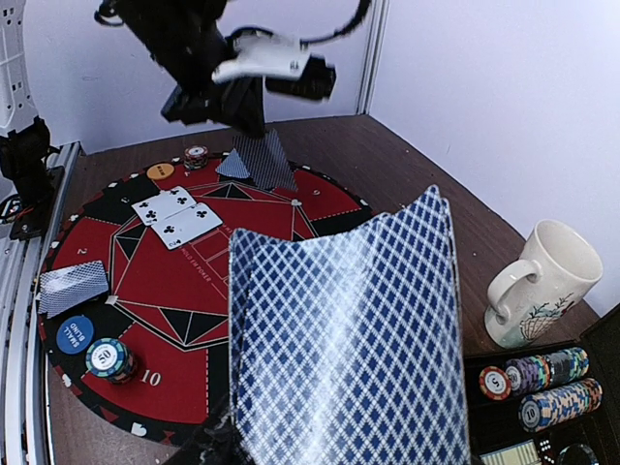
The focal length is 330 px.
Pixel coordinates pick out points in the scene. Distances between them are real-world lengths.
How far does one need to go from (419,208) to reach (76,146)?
0.756m

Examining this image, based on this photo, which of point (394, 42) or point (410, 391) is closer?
point (410, 391)

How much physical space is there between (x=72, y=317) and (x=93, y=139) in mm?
491

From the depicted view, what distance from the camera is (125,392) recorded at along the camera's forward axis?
0.245 meters

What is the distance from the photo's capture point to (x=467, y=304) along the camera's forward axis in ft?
1.234

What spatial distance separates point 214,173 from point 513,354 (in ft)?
1.637

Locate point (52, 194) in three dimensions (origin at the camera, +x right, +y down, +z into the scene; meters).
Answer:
(-0.438, -0.059, 0.428)

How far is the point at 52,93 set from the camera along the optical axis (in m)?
0.495

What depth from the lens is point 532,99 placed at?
42.8 cm

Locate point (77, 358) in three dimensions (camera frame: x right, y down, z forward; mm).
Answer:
(-240, 131, 257)

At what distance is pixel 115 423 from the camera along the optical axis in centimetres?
22.1

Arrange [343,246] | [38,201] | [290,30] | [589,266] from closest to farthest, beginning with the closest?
[343,246]
[589,266]
[38,201]
[290,30]

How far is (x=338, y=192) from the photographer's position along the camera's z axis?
52.0cm

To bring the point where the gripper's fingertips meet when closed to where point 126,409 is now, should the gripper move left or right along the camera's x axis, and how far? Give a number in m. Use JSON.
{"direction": "left", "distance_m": 0.172}

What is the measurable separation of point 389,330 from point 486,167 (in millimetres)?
588

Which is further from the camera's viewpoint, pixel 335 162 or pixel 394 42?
pixel 394 42

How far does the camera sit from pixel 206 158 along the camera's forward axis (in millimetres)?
535

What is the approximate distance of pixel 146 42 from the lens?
0.208m

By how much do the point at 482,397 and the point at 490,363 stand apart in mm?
40

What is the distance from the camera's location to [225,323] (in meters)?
0.322

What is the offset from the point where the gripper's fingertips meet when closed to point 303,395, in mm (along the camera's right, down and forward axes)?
(-4, -16, -22)

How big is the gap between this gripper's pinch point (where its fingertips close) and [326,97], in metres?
0.237

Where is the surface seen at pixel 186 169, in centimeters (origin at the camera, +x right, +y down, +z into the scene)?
(-21.9, -10.4, 52.9)

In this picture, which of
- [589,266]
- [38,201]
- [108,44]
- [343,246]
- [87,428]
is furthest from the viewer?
[108,44]

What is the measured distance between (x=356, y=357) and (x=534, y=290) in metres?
0.287

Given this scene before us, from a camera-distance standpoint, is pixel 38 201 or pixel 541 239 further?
pixel 38 201

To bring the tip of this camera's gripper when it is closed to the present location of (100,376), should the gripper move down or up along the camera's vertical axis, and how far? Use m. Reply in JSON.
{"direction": "down", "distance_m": 0.073}
